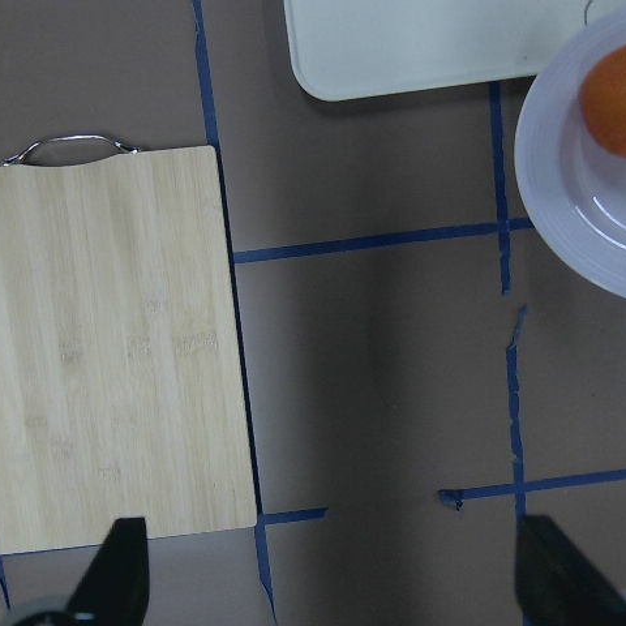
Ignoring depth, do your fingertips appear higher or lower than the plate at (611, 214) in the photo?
Lower
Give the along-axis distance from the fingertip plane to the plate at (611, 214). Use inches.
10.7 in
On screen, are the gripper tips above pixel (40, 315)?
No
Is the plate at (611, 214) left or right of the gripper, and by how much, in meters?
Right by 0.214 m
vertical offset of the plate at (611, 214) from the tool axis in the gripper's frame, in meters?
Up by 0.097 m
